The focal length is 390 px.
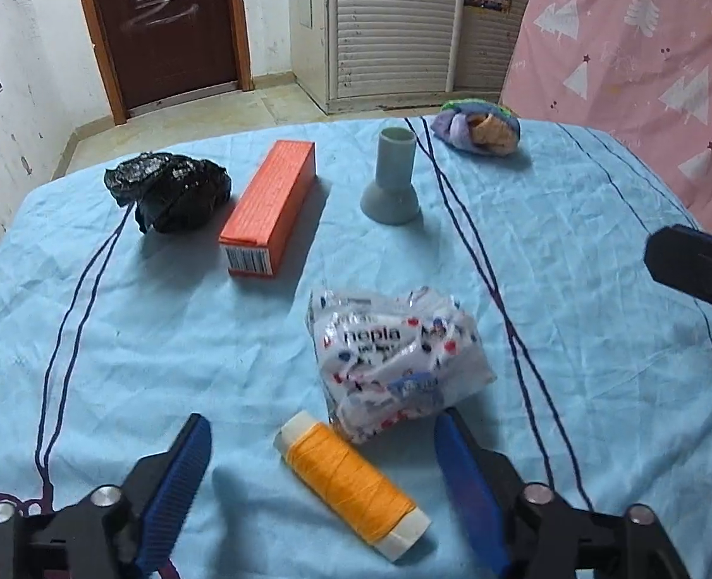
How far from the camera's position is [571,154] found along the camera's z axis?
287mm

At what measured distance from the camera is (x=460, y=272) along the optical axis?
189 millimetres

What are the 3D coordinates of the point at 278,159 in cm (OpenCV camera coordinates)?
(-4.2, -7.3, 20.4)

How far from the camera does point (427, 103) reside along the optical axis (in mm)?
2058

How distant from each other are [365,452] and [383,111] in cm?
210.5

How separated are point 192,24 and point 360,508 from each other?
8.208 feet

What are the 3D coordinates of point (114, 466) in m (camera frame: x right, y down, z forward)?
(-0.089, 0.064, 0.113)

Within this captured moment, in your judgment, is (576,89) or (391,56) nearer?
(576,89)

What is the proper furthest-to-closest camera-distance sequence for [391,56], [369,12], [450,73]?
[450,73]
[391,56]
[369,12]

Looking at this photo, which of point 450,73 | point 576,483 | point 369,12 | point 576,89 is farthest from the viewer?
point 450,73

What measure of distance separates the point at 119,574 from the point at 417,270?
0.17 m

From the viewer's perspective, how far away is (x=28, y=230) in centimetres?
19.5

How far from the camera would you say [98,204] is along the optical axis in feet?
0.70

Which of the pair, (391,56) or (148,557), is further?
(391,56)

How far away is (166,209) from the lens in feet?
0.56

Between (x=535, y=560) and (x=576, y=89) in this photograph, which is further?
(x=576, y=89)

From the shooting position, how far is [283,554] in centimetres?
10.2

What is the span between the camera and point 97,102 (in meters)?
1.79

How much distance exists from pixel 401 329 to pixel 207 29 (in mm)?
2467

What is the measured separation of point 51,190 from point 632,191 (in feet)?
1.55

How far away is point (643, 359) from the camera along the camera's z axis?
16.0 cm

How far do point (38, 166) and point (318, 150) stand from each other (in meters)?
1.86

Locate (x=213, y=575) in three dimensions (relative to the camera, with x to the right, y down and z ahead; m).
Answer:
(-0.044, 0.092, 0.094)
